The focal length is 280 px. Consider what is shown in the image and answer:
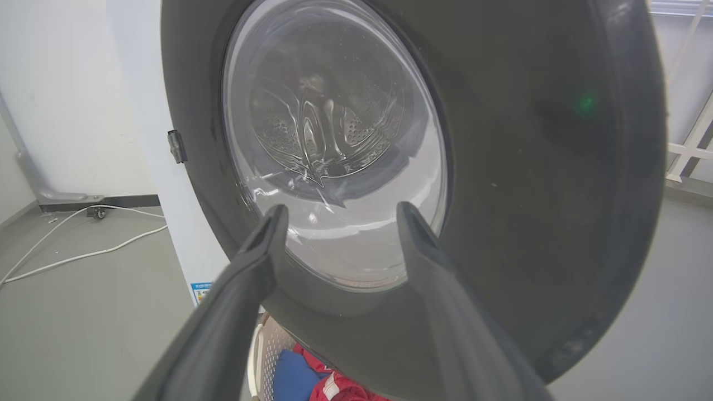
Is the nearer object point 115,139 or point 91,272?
point 91,272

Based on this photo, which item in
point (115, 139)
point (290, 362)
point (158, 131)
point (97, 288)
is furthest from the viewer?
point (115, 139)

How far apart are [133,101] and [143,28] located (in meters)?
0.099

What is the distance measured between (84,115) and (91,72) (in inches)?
5.89

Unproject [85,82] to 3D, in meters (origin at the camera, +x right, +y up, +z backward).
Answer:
(-0.841, 0.366, -0.793)

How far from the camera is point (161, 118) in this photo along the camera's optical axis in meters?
0.387

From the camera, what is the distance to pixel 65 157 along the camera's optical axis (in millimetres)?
893

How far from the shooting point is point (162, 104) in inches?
14.86

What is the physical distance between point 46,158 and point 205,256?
88.8 cm

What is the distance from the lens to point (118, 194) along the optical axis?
1.006 metres

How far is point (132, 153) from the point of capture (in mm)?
943

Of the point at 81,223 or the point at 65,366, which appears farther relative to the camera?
the point at 81,223

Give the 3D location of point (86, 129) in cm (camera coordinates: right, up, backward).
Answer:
(-90.1, 23.7, -86.5)

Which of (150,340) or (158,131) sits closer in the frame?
(158,131)

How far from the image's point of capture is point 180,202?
18.12 inches

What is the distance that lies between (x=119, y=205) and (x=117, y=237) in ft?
0.658

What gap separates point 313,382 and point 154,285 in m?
0.548

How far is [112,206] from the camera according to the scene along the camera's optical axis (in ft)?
3.320

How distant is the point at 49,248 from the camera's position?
2.700 feet

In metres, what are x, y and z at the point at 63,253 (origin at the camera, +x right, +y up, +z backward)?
(-0.913, -0.168, -0.810)

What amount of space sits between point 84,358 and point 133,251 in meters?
0.362

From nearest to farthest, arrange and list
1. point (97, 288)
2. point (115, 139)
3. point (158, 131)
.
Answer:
1. point (158, 131)
2. point (97, 288)
3. point (115, 139)

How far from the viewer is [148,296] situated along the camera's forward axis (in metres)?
0.700
